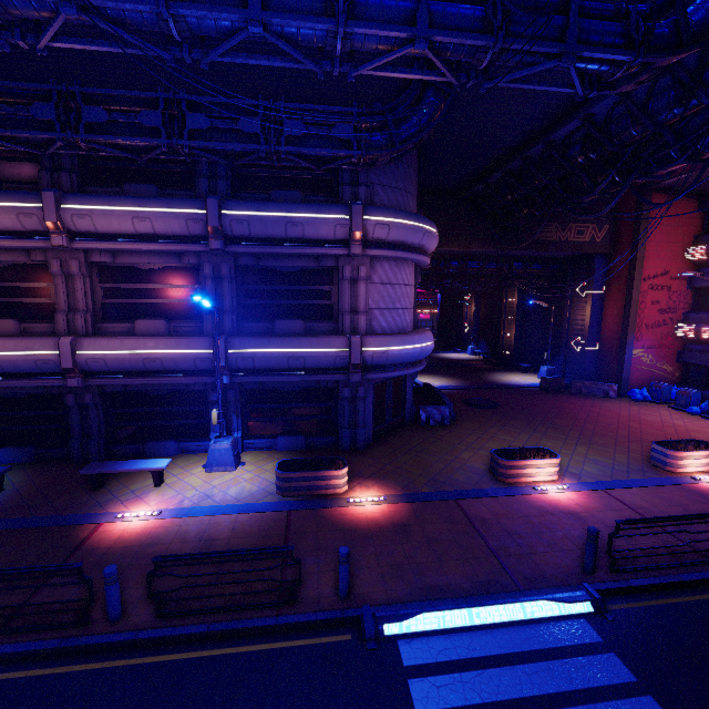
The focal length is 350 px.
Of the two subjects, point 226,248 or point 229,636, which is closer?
point 229,636

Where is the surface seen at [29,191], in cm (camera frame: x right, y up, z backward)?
(-1101, 553, -1201)

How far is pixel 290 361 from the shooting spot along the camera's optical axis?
12953 mm

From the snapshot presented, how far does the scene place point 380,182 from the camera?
13.5 m

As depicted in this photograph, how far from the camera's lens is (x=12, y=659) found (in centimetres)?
611

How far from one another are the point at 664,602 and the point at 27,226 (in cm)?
1979

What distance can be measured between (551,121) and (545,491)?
13276 millimetres

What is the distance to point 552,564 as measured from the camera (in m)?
8.20

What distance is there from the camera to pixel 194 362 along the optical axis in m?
12.5

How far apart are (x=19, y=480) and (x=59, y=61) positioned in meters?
13.0

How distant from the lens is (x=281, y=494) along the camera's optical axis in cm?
1080

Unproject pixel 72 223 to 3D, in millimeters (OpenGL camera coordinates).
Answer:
(-9115, 4244, -11461)

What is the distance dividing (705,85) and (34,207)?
19547 mm

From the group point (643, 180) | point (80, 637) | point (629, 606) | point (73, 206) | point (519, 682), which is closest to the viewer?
point (519, 682)

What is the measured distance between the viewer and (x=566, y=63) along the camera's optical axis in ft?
19.1

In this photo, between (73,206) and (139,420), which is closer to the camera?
(73,206)

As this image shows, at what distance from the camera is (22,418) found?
13234 millimetres

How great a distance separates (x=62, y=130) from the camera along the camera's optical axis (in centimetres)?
913

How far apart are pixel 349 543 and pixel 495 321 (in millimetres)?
33671

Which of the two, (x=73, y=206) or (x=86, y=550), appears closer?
(x=86, y=550)

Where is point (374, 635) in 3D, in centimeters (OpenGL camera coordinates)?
(38, -520, -657)

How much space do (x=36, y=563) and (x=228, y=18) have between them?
37.7ft

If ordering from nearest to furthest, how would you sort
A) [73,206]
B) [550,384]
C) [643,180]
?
[73,206]
[643,180]
[550,384]
